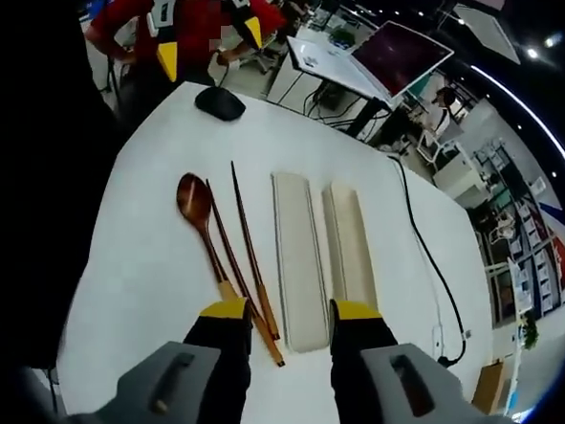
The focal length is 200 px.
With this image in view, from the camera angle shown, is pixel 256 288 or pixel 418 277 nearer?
pixel 256 288

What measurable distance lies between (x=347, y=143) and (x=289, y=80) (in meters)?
1.661

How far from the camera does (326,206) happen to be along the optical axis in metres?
0.295

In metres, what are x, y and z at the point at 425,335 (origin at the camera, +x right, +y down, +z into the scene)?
(0.259, 0.226, 0.246)

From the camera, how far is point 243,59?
2.163m

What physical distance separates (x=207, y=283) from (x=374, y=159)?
45.4cm

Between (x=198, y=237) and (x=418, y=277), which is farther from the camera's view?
(x=418, y=277)

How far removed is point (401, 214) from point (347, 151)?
0.181 meters

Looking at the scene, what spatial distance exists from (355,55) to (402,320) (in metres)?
0.777

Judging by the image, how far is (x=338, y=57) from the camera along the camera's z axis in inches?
19.96

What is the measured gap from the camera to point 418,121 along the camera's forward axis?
1643 millimetres

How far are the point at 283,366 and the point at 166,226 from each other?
0.194 meters

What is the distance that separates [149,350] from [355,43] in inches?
117.02

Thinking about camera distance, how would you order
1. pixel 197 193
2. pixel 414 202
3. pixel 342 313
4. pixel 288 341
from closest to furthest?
pixel 342 313, pixel 288 341, pixel 197 193, pixel 414 202

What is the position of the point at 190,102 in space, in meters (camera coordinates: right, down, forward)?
(-0.173, -0.204, 0.312)

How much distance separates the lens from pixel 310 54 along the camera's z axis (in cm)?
40.9

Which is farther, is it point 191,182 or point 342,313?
point 191,182

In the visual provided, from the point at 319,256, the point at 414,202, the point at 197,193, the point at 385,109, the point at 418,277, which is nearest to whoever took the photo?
the point at 197,193

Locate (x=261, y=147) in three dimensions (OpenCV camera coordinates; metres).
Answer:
(-0.034, -0.104, 0.315)

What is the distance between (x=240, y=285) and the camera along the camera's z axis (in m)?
0.196

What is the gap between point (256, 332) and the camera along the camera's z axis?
0.582 feet

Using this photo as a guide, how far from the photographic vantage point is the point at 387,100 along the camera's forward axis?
1.305ft

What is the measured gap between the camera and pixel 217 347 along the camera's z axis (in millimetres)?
64
